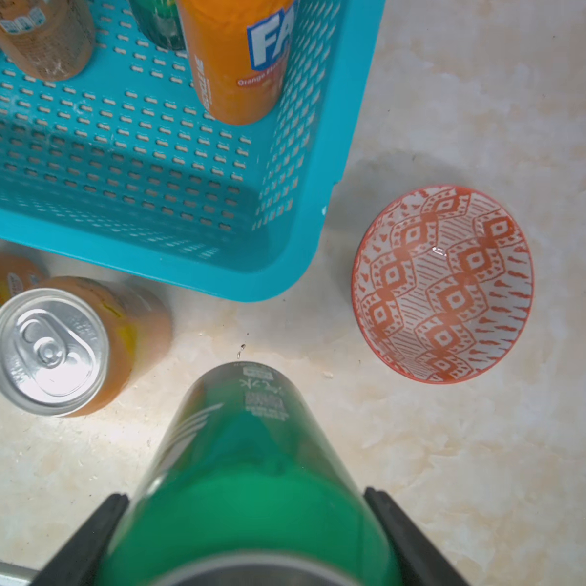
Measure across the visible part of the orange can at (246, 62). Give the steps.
Real size ≈ 5.5 cm
Endpoints: (190, 62), (286, 62)
Size in pixels = 286 - 190 = 96 px
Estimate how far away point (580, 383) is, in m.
0.263
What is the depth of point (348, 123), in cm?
14.9
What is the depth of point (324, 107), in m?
0.148
